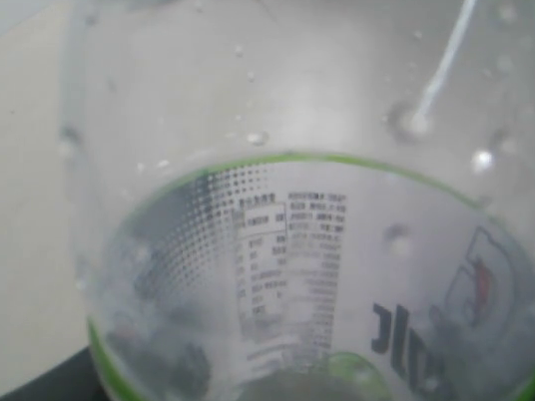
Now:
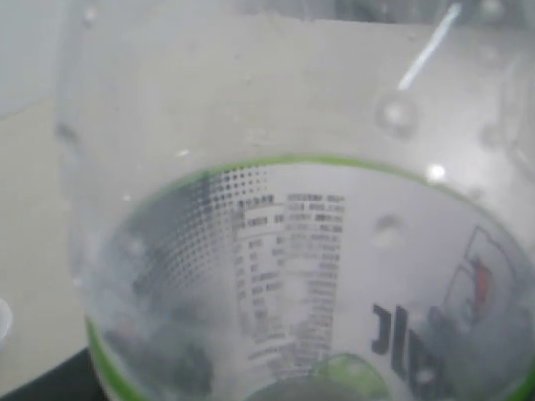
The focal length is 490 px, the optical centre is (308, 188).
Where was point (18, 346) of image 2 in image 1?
out of view
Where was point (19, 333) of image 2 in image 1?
out of view
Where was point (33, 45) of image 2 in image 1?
out of view
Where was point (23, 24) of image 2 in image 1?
out of view
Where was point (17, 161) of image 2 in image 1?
out of view
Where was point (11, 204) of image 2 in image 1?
out of view
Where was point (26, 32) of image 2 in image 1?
out of view
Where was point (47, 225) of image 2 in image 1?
out of view
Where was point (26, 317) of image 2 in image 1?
out of view
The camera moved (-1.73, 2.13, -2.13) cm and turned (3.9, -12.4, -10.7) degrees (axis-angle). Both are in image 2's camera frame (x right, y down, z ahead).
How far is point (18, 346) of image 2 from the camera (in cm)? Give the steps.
Same point in image 1: out of view, so can't triangulate
Depth by eye ≈ 24.7 cm
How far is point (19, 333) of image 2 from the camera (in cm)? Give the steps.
Same point in image 1: out of view, so can't triangulate
Depth by eye ≈ 25.4 cm
